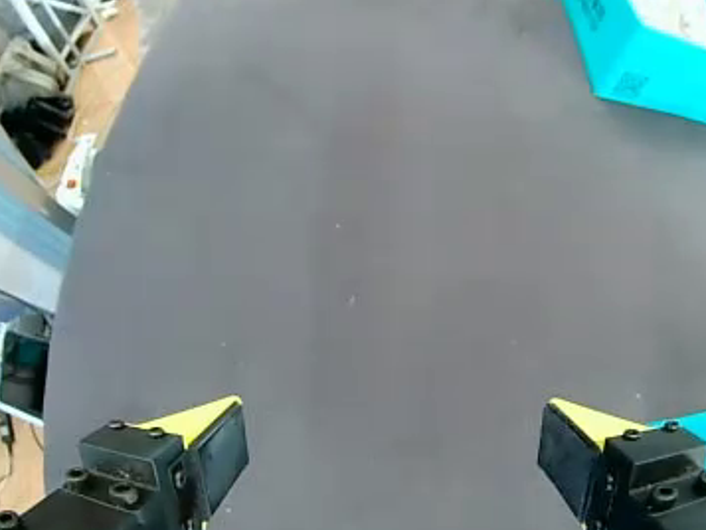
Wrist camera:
Between the point at (238, 378) and the point at (260, 293), what's the distance? I need it in centimeters.
8.3cm
Distance of the point at (238, 378) from the lens? I need it in centimeters.
36.7cm
Report the point-to-point distance between the point at (137, 473) and the point at (495, 240). I need it in centimeters.
38.1cm
For my depth test, please say which of the point at (137, 473) and the point at (495, 240) is the farther object.
The point at (495, 240)
